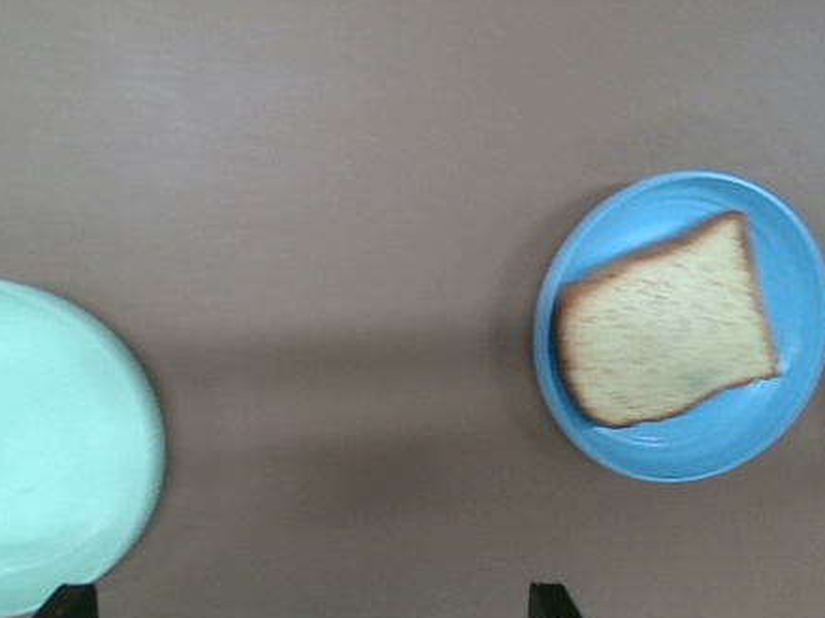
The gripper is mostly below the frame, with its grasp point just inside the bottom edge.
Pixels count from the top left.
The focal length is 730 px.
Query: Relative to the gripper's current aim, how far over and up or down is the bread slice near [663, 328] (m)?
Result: right: 0.197 metres, then up: 0.033 metres
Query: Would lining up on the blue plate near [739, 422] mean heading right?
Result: yes
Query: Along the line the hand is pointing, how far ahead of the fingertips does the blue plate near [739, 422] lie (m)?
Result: approx. 0.316 metres
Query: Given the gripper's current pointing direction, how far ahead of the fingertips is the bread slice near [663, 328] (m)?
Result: approx. 0.293 metres
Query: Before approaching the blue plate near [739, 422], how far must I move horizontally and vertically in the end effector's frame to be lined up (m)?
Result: right: 0.260 metres, then down: 0.032 metres
